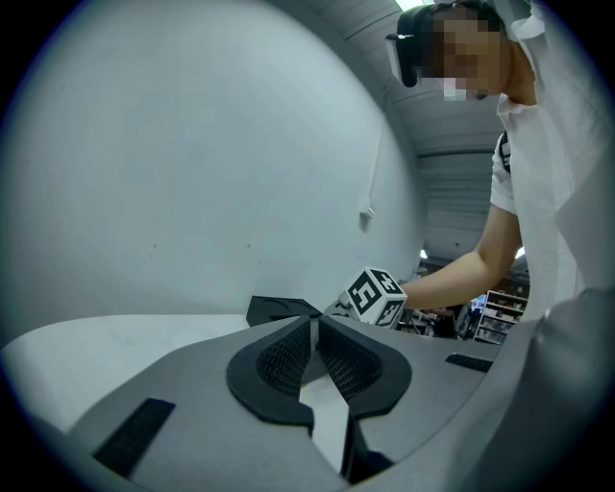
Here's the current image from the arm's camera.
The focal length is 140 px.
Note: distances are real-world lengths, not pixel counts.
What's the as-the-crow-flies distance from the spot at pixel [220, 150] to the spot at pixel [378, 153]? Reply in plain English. About 0.891 m apart.
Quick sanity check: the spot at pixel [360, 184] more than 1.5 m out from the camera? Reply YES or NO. NO.
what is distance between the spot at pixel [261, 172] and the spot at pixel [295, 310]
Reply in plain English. roughly 0.423 m
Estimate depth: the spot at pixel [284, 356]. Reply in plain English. Maybe 0.074 m.
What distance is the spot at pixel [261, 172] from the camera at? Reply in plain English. Around 0.396 m.
